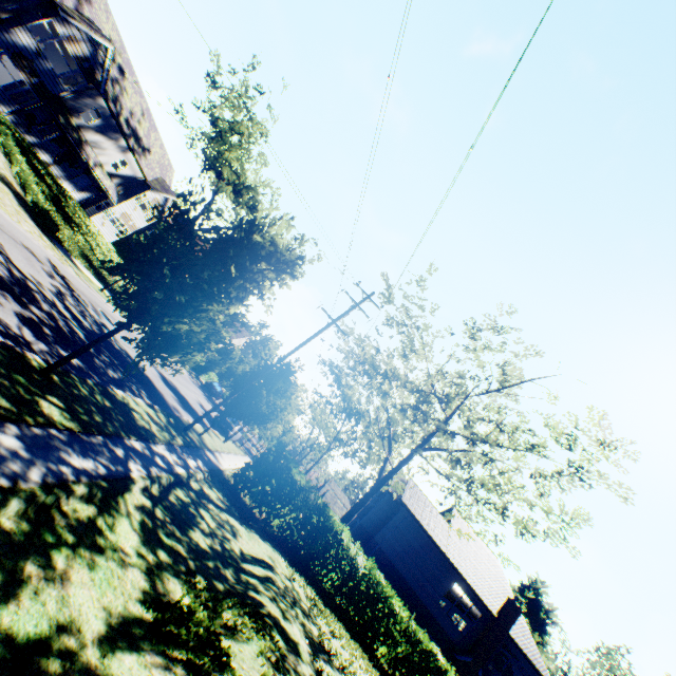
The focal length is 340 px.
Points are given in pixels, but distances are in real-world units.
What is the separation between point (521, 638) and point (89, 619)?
1274 inches

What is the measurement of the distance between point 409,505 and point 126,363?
2245 cm

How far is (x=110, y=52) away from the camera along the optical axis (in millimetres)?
24406

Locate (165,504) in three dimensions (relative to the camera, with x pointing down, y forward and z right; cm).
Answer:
(418, 849, -434)

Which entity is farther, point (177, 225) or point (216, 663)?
point (177, 225)

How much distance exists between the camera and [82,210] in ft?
112

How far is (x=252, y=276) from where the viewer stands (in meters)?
7.66

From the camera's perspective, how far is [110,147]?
1219 inches

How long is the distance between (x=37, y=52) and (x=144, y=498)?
3103 centimetres

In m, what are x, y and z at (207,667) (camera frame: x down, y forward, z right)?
(4.84, 4.98, -1.92)

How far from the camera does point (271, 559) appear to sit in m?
12.5

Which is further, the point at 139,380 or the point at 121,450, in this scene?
the point at 139,380

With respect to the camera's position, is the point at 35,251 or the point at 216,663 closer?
the point at 216,663

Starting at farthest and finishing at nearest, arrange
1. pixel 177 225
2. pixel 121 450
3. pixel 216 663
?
pixel 121 450
pixel 177 225
pixel 216 663

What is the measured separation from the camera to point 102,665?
12.6 feet

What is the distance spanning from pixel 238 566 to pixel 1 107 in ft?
109

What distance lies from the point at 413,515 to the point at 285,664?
21473mm

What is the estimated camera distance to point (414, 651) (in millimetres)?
15328

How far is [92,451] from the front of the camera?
678 cm

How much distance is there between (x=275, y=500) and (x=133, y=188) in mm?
35463

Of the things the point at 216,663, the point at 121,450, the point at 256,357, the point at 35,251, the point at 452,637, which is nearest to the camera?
the point at 216,663

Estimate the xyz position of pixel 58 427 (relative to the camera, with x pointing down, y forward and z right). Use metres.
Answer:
(1.65, 6.25, -5.17)

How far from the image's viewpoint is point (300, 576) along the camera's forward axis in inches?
559
